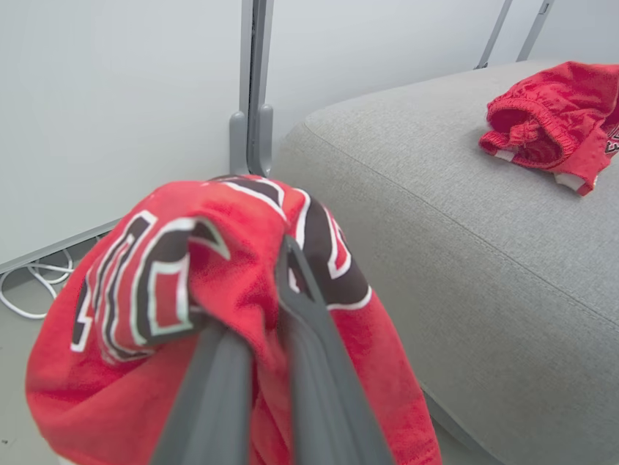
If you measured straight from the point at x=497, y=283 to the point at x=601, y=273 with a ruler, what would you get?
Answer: ~8.7 cm
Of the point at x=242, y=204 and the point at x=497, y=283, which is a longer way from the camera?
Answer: The point at x=497, y=283
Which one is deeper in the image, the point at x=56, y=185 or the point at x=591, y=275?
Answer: The point at x=56, y=185
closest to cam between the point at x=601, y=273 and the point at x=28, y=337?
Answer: The point at x=601, y=273
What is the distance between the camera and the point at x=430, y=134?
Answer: ~48.6 cm
